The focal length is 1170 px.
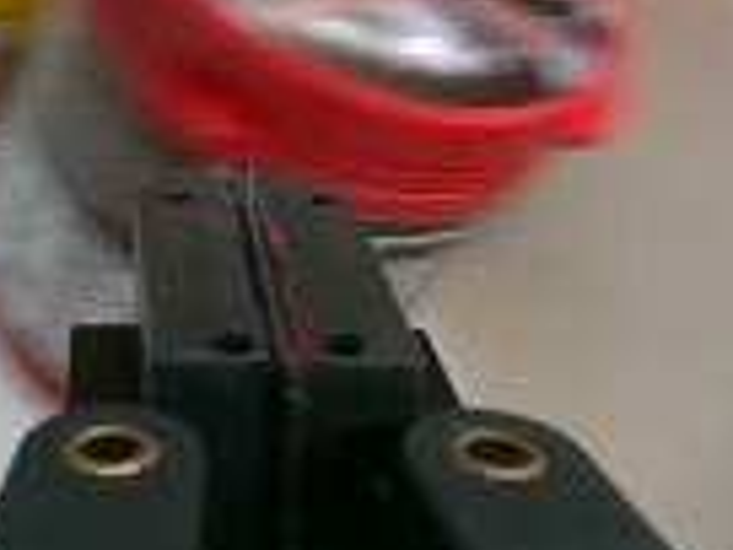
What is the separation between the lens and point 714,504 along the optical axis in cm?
15.1

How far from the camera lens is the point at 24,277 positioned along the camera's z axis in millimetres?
155

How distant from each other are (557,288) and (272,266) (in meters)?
0.09

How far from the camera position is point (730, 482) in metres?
0.15

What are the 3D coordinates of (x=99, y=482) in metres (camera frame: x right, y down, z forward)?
(-0.016, 0.012, 0.068)

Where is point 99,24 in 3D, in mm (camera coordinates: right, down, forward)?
(-29, -27, 122)

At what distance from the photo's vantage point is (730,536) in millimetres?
143

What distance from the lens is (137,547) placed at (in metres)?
0.06

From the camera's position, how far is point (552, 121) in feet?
0.43

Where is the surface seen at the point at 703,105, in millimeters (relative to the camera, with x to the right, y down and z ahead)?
(42, -22, 159)

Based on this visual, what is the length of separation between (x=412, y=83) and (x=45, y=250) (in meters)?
0.06

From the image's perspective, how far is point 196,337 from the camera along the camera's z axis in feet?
0.27

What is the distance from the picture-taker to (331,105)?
0.399ft

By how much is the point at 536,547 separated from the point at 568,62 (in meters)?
0.08

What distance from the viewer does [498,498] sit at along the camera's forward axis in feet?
0.23

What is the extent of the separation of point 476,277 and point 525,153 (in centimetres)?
6.0
